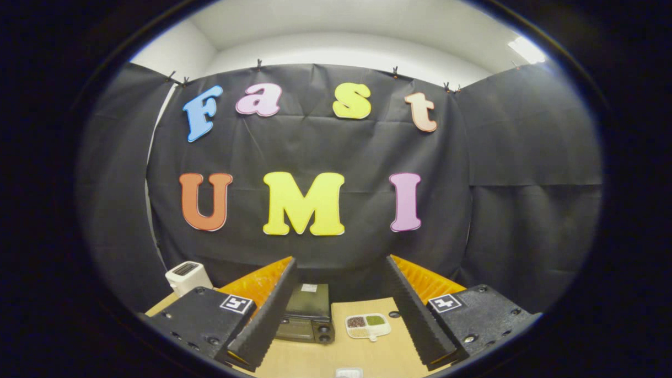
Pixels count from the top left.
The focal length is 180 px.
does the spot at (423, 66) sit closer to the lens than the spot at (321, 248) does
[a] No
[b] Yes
a
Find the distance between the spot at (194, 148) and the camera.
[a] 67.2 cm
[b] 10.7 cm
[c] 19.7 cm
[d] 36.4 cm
a
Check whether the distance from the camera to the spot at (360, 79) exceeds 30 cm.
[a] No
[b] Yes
b
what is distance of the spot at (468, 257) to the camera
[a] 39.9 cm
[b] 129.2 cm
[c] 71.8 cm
c
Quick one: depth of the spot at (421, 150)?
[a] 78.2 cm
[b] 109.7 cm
a
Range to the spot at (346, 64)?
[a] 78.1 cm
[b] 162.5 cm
a
